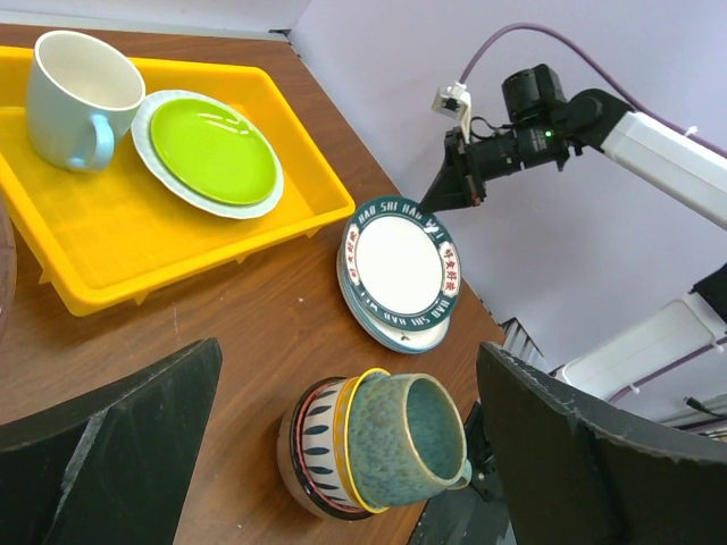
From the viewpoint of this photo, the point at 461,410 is 66cm away.
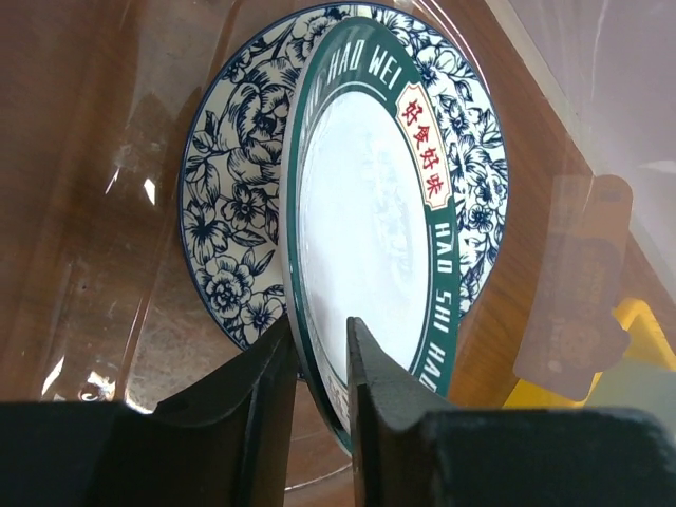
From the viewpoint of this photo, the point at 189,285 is 22cm away.
